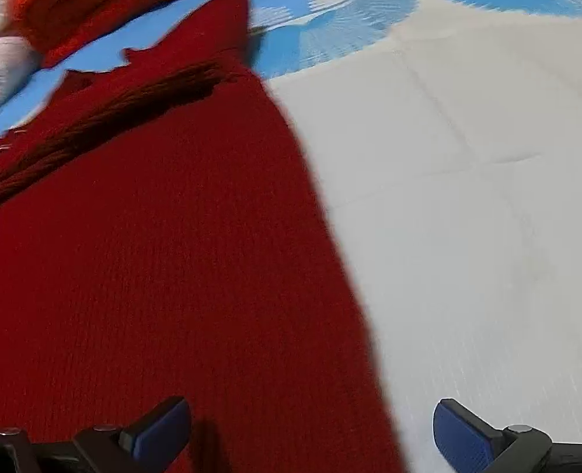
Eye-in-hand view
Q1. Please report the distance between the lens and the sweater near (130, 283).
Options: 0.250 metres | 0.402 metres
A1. 0.250 metres

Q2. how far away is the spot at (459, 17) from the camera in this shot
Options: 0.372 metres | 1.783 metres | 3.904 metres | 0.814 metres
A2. 0.372 metres

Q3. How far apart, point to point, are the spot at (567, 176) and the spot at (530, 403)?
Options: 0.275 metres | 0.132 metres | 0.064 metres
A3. 0.132 metres

